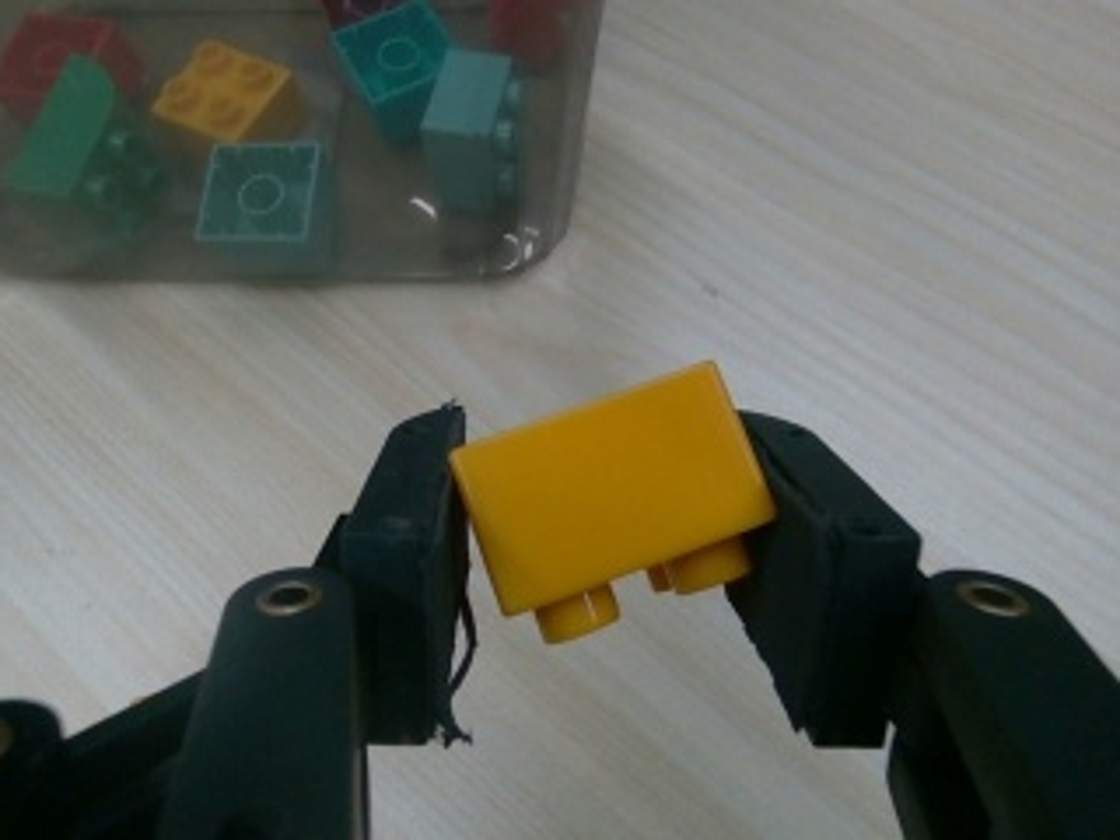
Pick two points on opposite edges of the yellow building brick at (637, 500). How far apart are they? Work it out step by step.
Actual size ≈ 3.2 cm
Opposite edges: (485, 554), (759, 458)
Size in the image = √((759 − 485)² + (554 − 458)²) = 290 px
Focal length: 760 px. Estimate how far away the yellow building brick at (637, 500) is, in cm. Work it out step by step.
Depth = focal length × actual size / size in the image = 760 × 3.2 / 290 = 8.4 cm
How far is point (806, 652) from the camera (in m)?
0.076
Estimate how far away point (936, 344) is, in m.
0.218
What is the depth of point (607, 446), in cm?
8.5
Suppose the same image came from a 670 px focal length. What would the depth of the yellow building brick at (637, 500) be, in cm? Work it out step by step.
Depth = focal length × actual size / size in the image = 670 × 3.2 / 290 = 7.4 cm
